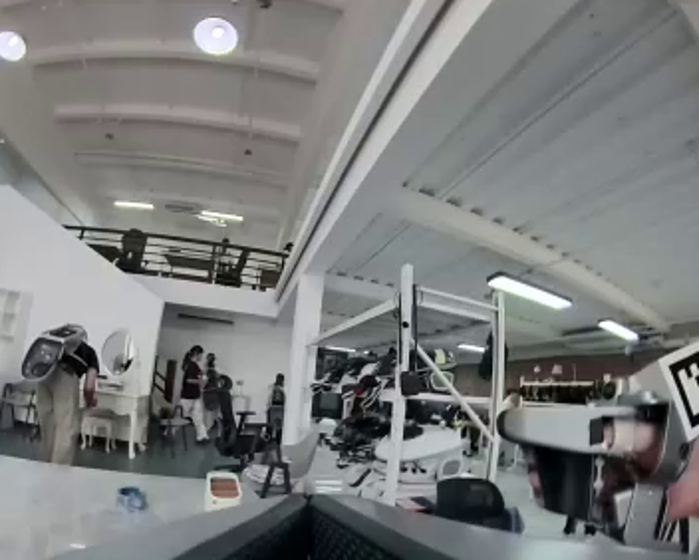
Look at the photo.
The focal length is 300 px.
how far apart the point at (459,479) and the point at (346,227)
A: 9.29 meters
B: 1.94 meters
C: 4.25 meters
B

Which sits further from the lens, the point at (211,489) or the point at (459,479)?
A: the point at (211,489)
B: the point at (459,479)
B

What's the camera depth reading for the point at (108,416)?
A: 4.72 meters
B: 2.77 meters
B

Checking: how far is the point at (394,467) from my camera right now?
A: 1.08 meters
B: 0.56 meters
A

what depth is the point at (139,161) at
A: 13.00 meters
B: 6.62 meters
B

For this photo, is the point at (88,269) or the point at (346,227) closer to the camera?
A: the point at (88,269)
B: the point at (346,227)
B

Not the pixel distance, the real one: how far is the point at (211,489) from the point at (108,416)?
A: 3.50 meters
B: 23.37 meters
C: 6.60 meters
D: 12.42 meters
A

